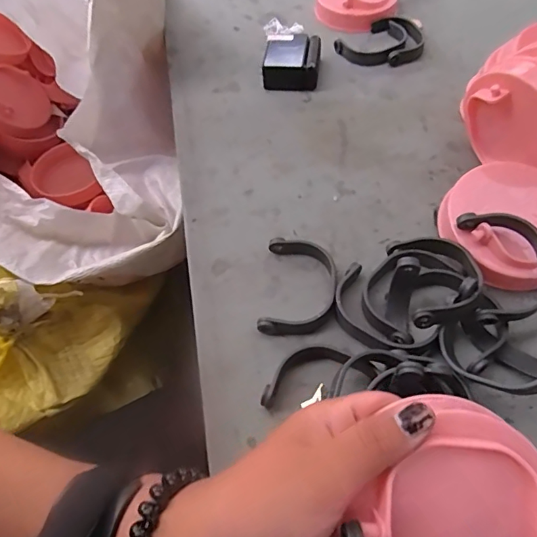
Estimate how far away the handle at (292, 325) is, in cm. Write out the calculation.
Edge pixels: (296, 239), (296, 335)
Actual span ≈ 6.8 cm
Span in pixels = 335 - 239 = 96 px
Focal length ≈ 470 px
Distance from the camera = focal length · actual span / span in pixels = 470 · 6.8 / 96 = 33.3 cm
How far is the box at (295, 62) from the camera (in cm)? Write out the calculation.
Edge pixels: (262, 62), (319, 62)
Actual span ≈ 5.9 cm
Span in pixels = 319 - 262 = 57 px
Distance from the camera = focal length · actual span / span in pixels = 470 · 5.9 / 57 = 48.6 cm
